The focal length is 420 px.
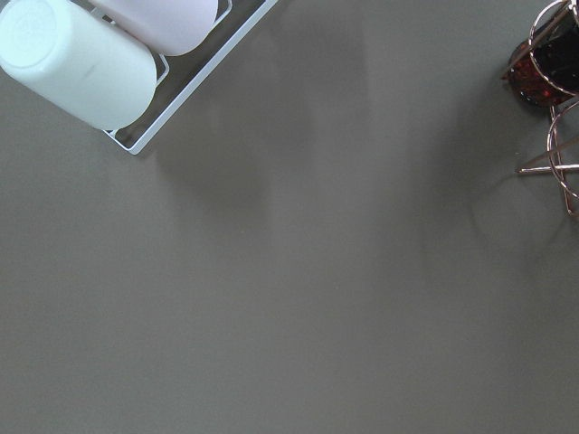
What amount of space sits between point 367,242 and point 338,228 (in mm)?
29

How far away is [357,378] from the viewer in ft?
1.178

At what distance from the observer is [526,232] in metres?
0.369

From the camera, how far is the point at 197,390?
0.364m

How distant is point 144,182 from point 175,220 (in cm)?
4.7

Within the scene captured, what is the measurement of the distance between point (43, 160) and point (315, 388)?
328 mm

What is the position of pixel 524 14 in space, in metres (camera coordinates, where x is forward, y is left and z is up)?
(0.398, -0.223, 0.195)

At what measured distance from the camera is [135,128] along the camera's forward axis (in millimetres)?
401

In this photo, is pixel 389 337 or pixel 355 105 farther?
pixel 355 105

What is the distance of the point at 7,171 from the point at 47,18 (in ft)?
0.713

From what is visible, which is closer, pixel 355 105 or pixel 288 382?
pixel 288 382

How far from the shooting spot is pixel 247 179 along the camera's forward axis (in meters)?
0.389

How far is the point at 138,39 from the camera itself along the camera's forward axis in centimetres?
31.1

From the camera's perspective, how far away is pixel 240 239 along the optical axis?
381mm

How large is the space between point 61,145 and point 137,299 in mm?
167

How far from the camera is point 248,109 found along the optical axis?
0.398 meters

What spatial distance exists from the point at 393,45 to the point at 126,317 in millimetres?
353

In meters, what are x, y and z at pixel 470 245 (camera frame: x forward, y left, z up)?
(0.370, -0.159, -0.023)

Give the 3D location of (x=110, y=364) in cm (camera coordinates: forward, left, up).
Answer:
(37.1, 15.8, -12.8)

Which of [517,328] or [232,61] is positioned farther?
[232,61]

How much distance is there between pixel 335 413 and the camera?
0.356 metres
